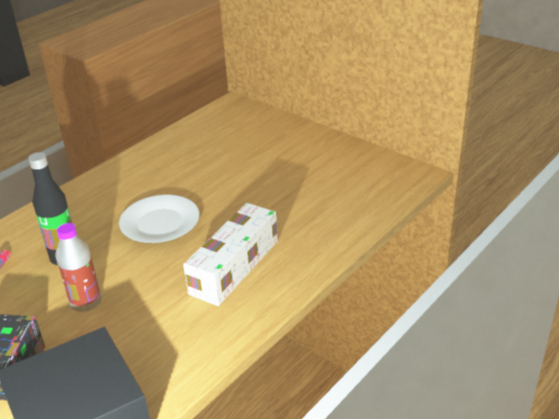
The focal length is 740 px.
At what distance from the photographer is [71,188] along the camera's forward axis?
1.652 metres

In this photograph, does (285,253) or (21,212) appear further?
(21,212)

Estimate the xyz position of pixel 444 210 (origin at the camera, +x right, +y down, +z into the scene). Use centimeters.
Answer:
(38.3, 0.3, 170.9)

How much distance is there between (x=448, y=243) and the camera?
5.747 feet

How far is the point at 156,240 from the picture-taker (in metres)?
1.466

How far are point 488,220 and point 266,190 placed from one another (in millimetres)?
1520

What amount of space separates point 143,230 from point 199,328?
1.028 feet

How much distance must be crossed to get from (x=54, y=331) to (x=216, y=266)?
1.000ft

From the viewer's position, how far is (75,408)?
1.050 metres

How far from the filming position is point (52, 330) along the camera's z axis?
1.295m

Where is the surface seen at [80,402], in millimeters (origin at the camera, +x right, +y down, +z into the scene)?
(-285, 278, 1058)

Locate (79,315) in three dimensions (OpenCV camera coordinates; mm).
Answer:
(-358, 190, 1322)

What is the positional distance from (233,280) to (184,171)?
16.83 inches

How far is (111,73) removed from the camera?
213.9 cm

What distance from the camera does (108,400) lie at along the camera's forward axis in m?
1.060

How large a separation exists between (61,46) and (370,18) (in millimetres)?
999

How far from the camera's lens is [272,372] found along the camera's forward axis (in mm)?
2301

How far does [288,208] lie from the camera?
155.7 cm

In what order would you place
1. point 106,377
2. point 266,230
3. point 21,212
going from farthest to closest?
point 21,212, point 266,230, point 106,377

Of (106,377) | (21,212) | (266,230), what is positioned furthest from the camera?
(21,212)

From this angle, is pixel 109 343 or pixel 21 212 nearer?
pixel 109 343

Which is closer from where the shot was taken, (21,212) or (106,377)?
(106,377)

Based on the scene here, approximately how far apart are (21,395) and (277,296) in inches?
18.51
